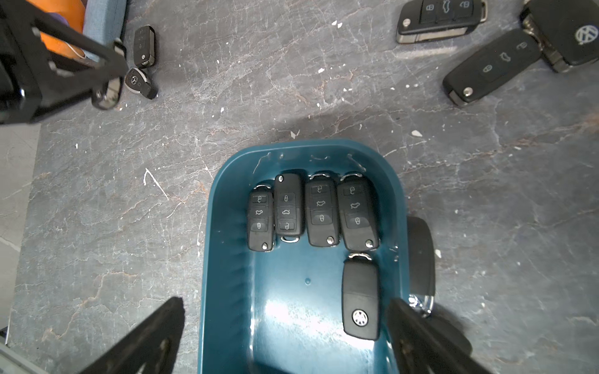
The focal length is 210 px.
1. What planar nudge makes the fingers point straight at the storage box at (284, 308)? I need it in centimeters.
Left 0.5 centimetres, then down 12.3 centimetres
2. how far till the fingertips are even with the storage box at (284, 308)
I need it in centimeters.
8.6 centimetres
